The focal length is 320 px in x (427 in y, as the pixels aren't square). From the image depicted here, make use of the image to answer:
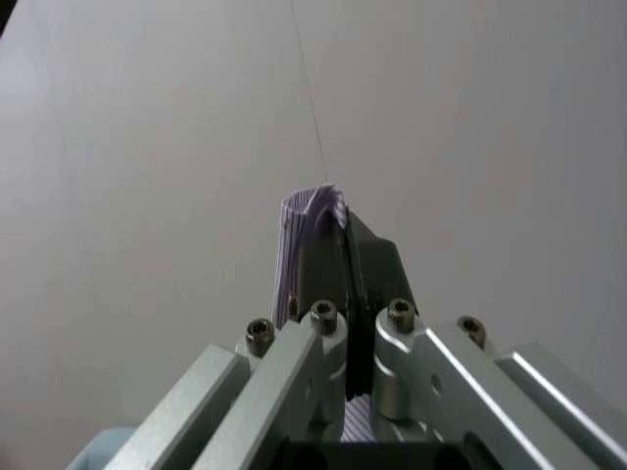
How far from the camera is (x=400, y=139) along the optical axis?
0.56 meters

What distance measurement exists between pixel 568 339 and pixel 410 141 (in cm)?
32.1

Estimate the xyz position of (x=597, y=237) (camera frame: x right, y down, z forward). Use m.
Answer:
(0.386, 0.001, 0.423)

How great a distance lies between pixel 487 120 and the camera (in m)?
0.49

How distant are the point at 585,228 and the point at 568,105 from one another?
129 millimetres

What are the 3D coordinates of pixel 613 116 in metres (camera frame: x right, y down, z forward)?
(0.392, -0.117, 0.407)

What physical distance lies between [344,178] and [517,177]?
0.953ft

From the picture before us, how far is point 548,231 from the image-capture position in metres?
0.45

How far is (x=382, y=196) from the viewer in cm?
58.8

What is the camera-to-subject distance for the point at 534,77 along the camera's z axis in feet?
1.48

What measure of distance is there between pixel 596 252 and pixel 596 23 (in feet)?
0.74

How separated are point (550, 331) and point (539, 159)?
18.9 centimetres

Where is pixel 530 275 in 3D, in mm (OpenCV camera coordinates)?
(327, 43, 467)

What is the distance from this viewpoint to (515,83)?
463 mm

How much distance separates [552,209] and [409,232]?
8.18 inches

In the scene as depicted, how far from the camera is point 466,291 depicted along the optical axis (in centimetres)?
51.8

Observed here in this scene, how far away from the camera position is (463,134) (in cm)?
50.6

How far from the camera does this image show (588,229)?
42.7cm
